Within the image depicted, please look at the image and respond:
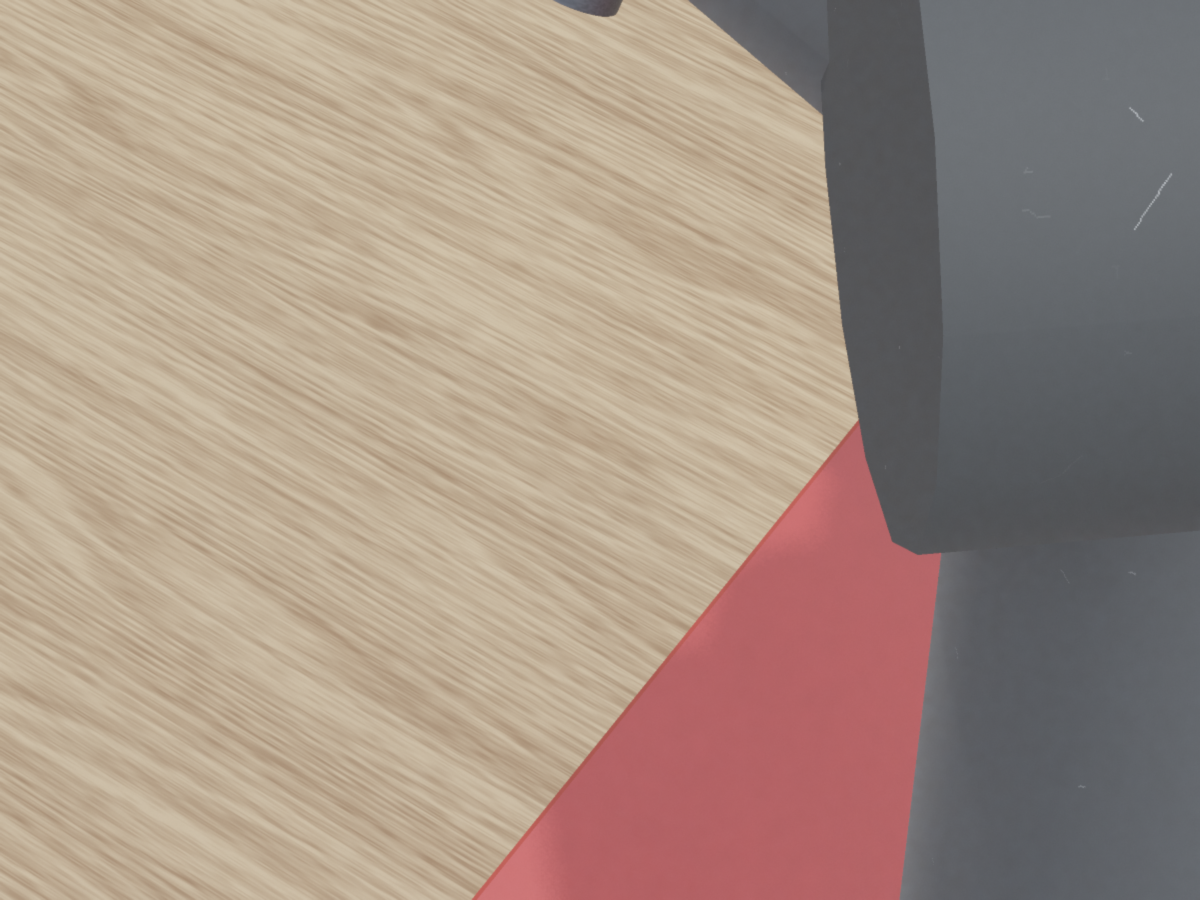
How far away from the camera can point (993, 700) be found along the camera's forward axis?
54.4cm

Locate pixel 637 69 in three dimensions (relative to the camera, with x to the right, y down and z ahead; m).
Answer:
(0.021, -0.215, 2.066)

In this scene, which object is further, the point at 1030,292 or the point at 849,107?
the point at 849,107

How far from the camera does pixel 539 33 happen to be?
81.98 inches

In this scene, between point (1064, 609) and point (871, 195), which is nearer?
point (871, 195)

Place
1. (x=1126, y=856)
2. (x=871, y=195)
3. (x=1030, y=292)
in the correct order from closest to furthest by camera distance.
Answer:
1. (x=1030, y=292)
2. (x=871, y=195)
3. (x=1126, y=856)

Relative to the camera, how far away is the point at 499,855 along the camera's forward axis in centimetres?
176.4

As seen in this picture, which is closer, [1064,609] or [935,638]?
[1064,609]

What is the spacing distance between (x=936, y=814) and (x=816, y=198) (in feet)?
4.703

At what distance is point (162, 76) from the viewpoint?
206.5 centimetres

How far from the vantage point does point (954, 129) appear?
0.417m

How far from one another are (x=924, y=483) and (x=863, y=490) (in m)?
0.657

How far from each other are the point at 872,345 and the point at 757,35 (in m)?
0.070

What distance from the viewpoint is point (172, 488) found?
1895 mm

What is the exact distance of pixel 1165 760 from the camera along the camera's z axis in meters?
0.525

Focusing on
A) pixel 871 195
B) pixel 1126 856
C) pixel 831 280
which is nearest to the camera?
pixel 871 195

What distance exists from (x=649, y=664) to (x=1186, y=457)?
139.4 centimetres

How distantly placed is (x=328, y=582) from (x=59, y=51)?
0.403 metres

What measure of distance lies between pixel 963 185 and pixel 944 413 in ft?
0.095

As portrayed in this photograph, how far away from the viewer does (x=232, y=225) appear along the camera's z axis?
1.999 m

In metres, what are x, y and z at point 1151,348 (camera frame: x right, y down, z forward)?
(0.064, -0.012, 0.427)

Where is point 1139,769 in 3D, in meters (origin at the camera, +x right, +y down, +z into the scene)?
(0.078, 0.046, 0.530)

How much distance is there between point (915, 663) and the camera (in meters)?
1.067
